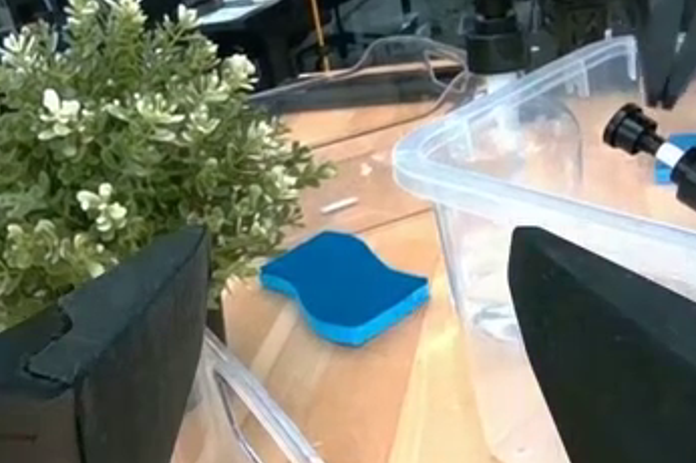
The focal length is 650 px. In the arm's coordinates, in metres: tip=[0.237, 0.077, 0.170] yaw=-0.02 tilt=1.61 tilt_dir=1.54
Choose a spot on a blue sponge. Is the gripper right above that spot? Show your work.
Blue sponge: at (355, 296)
Spot straight below the gripper: below the picture
Offset right in the picture ≈ -0.009 m
Offset up in the picture ≈ 0.260 m
Picture right, in the arm's axes = (cos(yaw), sin(yaw)) = (cos(-0.02), sin(-0.02)) = (1.000, -0.020)
Picture up, in the arm's axes = (-sin(yaw), cos(yaw)) = (0.020, 1.000)
Move = offset right · picture right + offset up · picture up = -0.009 · (1.000, -0.020) + 0.260 · (0.020, 1.000) = (-0.004, 0.260) m
New position = tip + move = (0.237, 0.077) + (-0.004, 0.260) = (0.233, 0.337) m
Distance to move = √((-0.004)² + 0.260²) = 0.260 m
Lined up (within 0.02 m)? 0.260 ≥ 0.02, so no
